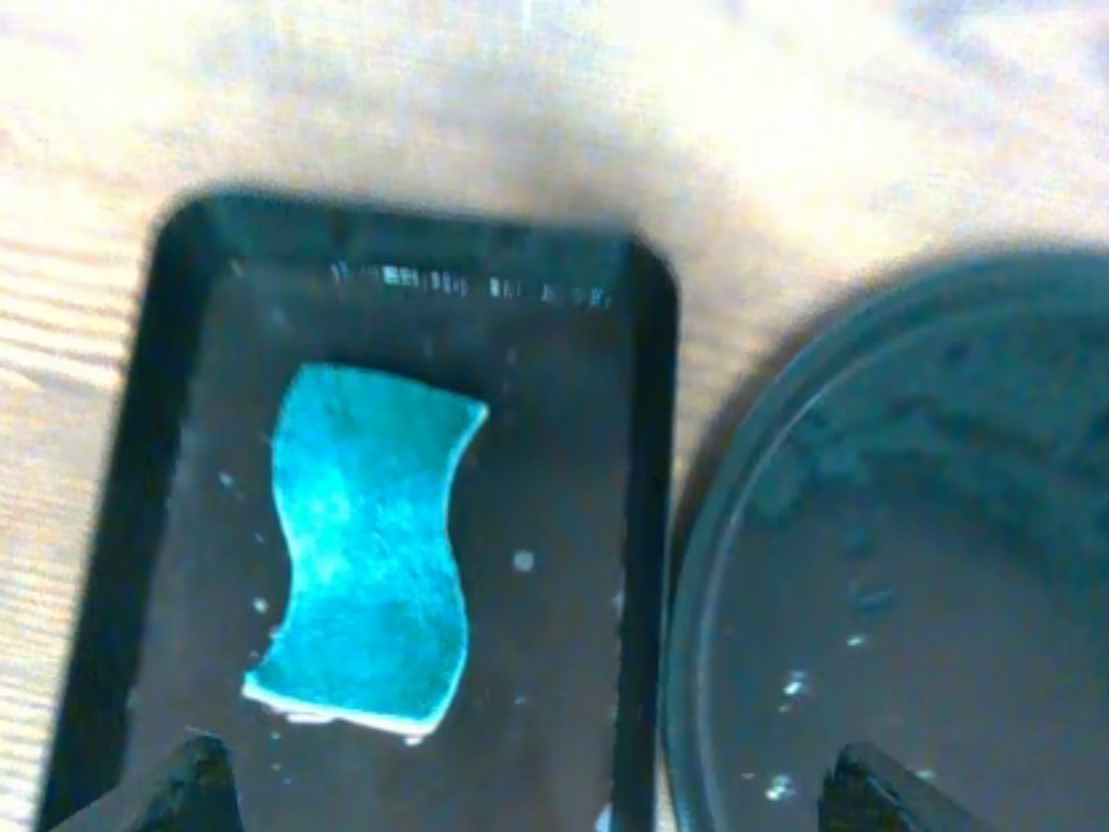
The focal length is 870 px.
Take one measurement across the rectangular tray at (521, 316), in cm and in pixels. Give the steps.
Actual span ≈ 19.1 cm
Opposite edges: (91, 567), (661, 595)
Span in pixels = √((661 − 91)² + (595 − 567)²) = 571 px
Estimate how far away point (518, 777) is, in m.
0.303
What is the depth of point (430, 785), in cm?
30.0
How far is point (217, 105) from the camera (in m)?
0.359
